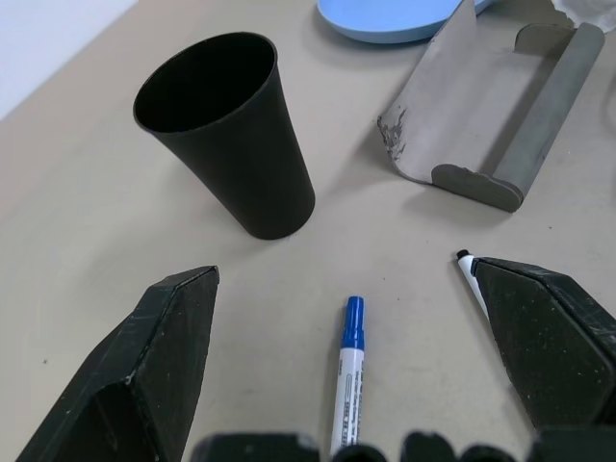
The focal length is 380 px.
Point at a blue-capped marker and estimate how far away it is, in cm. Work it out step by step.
Position in the image: (348, 373)
Endpoints: (338, 375), (362, 377)
Apparent size = sqrt((362 - 338)^2 + (377 - 375)^2) = 24 px
Real size ≈ 1.2 cm
Distance from the camera = focal length * real size / apparent size = 380 * 1.2 / 24 = 19.0 cm
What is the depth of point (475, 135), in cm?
26.4
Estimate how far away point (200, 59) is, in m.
0.22
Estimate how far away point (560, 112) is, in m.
0.23
